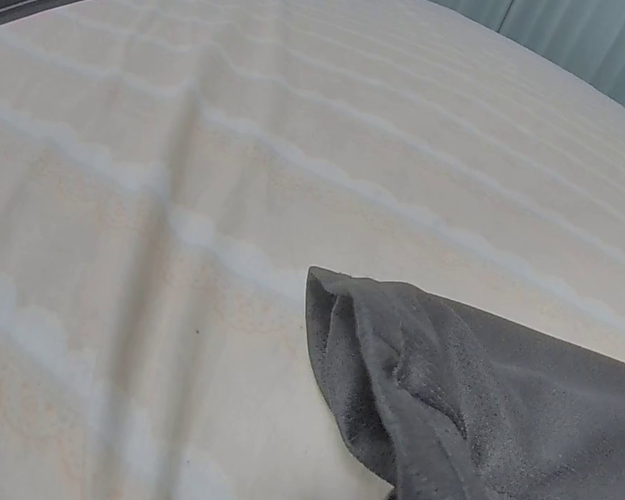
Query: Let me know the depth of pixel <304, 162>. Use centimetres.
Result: 20.2
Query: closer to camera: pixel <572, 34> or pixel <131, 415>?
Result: pixel <131, 415>
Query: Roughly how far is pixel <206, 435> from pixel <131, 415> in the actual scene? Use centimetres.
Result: 2.3
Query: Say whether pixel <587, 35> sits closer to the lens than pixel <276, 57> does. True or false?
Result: False
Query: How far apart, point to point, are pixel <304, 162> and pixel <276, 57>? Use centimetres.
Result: 16.3
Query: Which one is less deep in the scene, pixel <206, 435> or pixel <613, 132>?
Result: pixel <206, 435>
